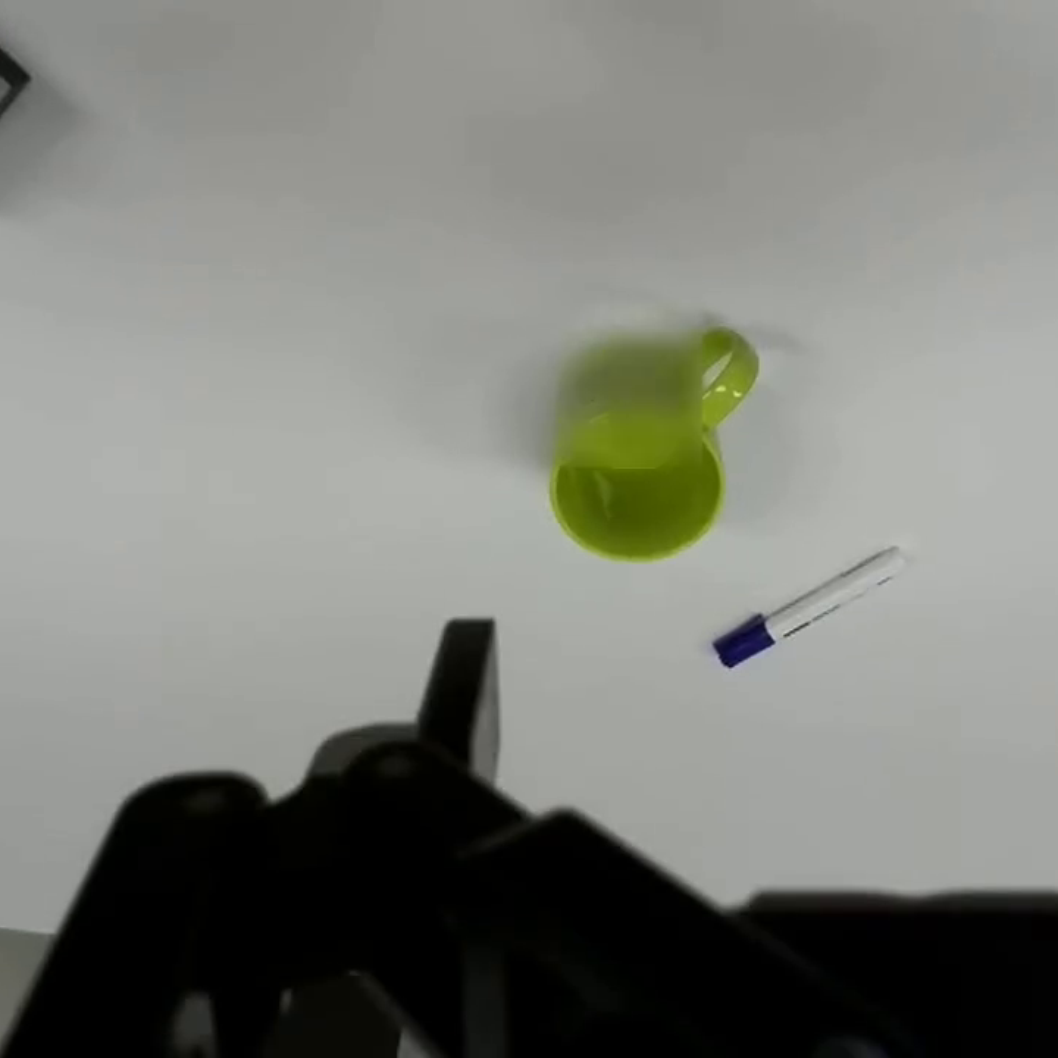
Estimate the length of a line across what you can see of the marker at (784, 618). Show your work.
Physical size ~ 13.0 cm
Edges: (719, 654), (904, 555)
Size in the image = sqrt((904 - 719)**2 + (654 - 555)**2) = 210 px
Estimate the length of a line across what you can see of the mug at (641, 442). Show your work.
Physical size ~ 12.7 cm
Edges: (610, 558), (672, 334)
Size in the image = sqrt((672 - 610)**2 + (558 - 334)**2) = 232 px
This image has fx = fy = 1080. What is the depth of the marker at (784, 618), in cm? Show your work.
Depth = focal length * physical size / size in the image = 1080 * 13.0 / 210 = 66.9 cm
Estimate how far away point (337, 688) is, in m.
0.73
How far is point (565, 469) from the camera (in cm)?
53.1
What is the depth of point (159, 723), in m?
0.76
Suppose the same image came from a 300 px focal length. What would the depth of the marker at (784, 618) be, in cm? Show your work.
Depth = focal length * physical size / size in the image = 300 * 13.0 / 210 = 18.6 cm
